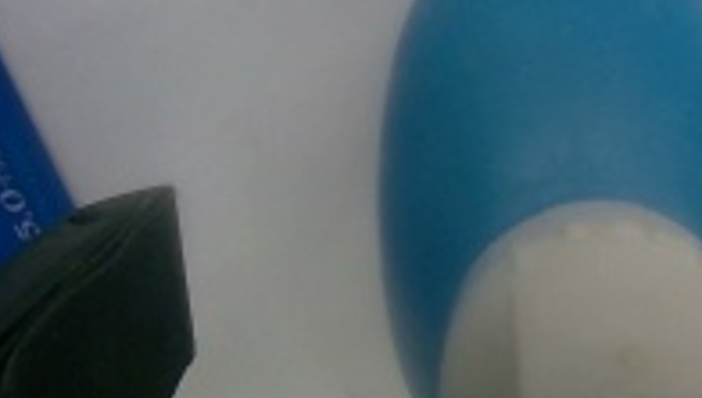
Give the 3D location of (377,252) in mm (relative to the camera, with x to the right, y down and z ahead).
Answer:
(10, 19, 274)

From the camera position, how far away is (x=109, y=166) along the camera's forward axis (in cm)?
28.3

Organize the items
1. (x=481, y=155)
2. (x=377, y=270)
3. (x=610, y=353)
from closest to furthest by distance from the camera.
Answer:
(x=610, y=353) < (x=481, y=155) < (x=377, y=270)

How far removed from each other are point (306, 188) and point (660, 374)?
8.45 inches

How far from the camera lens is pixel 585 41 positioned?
0.095 meters

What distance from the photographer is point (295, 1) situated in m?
0.256

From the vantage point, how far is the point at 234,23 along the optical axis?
0.858 feet

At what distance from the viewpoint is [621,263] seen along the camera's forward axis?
68 mm

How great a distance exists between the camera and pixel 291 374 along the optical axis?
292mm

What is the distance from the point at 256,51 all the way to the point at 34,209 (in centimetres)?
8.8

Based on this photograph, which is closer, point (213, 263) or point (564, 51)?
point (564, 51)

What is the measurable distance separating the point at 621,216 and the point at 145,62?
0.735 ft

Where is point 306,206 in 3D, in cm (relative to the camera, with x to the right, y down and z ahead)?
(-1.4, 0.2, 27.4)

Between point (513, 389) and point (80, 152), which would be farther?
point (80, 152)

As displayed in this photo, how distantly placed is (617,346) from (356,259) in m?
0.214

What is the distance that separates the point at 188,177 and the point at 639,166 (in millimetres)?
213

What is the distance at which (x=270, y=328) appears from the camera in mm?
289

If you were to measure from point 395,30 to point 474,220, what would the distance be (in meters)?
0.175

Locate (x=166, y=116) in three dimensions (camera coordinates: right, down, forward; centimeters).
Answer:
(-6.1, -2.8, 27.5)

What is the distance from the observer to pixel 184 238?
28.6 cm

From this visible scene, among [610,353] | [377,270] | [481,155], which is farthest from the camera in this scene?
[377,270]

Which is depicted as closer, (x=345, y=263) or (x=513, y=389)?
(x=513, y=389)

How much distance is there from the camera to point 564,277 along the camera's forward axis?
0.067 metres
